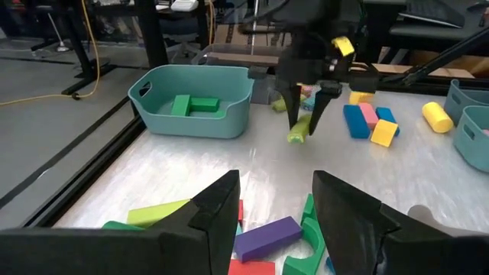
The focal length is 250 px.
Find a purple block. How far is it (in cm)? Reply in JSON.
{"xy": [269, 237], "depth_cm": 26.1}
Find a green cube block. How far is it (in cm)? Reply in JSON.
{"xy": [202, 104], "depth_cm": 48.9}
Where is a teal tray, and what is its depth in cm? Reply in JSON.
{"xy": [201, 81], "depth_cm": 50.0}
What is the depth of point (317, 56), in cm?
28.7
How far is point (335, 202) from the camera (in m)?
0.081
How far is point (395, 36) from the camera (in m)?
0.784
